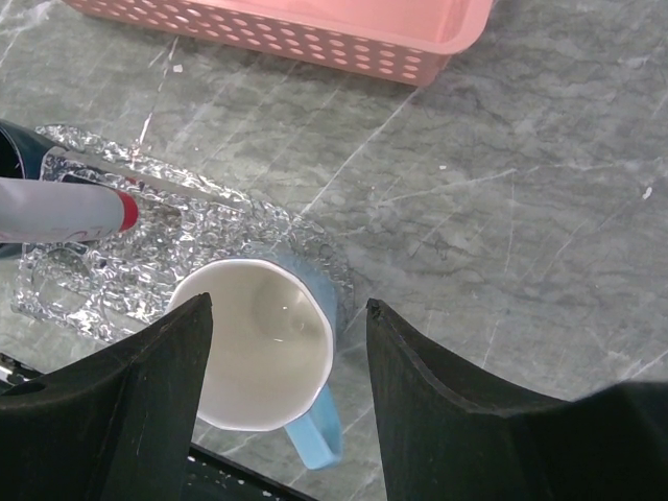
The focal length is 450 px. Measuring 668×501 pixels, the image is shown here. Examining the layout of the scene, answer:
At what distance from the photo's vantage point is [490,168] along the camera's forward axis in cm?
30.9

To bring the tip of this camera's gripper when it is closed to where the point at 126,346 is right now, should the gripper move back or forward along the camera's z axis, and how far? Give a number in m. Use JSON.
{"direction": "back", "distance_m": 0.053}

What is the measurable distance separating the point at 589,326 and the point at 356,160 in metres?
0.189

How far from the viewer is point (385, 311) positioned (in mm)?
127

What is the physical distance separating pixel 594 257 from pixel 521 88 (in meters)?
0.121

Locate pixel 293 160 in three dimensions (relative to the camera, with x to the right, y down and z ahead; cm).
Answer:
(-2.9, -6.4, 31.8)

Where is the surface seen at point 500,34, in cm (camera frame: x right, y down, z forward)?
(11.0, -14.3, 30.6)

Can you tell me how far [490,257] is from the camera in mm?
311

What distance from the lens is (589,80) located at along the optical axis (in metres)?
0.303

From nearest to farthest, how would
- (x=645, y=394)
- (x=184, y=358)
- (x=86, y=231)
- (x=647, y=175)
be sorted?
1. (x=645, y=394)
2. (x=184, y=358)
3. (x=86, y=231)
4. (x=647, y=175)

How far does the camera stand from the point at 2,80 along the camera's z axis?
1.092 feet

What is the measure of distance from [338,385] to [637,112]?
0.267 meters

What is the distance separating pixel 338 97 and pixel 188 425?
0.253 m

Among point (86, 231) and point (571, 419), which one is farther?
point (86, 231)

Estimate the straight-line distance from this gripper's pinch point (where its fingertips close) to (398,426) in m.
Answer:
0.063

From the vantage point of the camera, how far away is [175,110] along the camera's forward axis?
32.3cm

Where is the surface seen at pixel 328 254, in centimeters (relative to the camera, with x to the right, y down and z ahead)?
(-0.5, 0.2, 31.8)

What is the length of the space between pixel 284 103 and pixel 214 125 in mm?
53

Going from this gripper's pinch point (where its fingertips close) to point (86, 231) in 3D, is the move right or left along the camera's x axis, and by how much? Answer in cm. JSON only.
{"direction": "left", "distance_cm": 11.4}

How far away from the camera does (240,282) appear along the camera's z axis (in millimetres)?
276

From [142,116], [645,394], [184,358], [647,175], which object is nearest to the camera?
[645,394]

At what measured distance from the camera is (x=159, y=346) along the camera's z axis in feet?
0.313

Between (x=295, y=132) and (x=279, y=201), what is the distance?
1.99 inches

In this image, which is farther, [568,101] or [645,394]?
[568,101]

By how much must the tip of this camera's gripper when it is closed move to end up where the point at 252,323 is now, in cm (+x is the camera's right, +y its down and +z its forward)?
(-4.3, 3.4, 17.3)

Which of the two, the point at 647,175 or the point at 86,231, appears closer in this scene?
the point at 86,231

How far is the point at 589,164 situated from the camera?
305 mm
